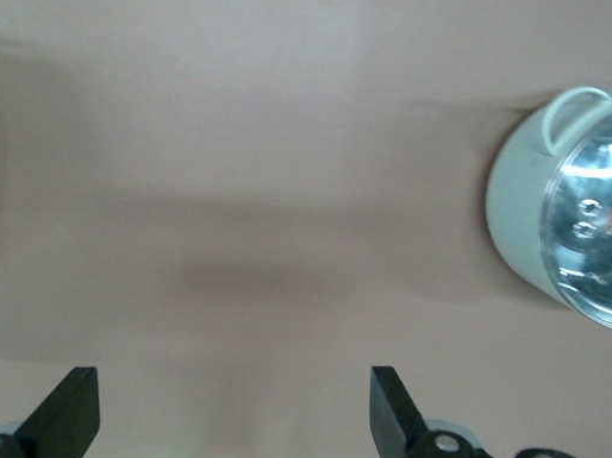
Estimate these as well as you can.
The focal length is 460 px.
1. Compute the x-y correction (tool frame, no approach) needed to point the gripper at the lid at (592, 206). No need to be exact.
33 cm to the right, 3 cm up
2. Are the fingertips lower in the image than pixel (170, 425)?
no
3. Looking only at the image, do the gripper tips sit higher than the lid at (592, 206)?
no
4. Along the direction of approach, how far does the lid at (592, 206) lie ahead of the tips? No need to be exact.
28 cm
